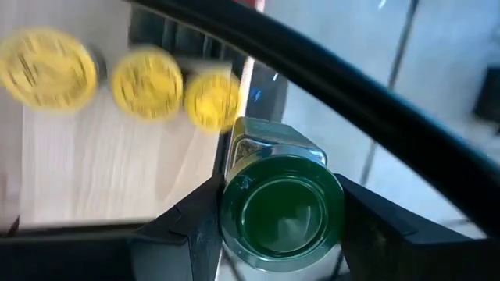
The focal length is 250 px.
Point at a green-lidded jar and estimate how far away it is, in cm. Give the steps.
Location: (282, 206)
Edge pixels: (221, 208), (343, 208)
Span in the image = 343 - 221 = 122 px
Actual span ≈ 4.1 cm
Depth = focal length × actual span / span in the image = 250 × 4.1 / 122 = 8.4 cm
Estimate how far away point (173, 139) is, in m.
0.306
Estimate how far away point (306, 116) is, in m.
1.467
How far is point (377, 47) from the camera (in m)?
1.615
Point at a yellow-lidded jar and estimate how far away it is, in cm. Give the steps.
Location: (146, 80)
Edge pixels: (146, 48), (146, 119)
Span in the image = 119 - 48 = 71 px
Actual span ≈ 5.0 cm
Depth = focal length × actual span / span in the image = 250 × 5.0 / 71 = 17.6 cm
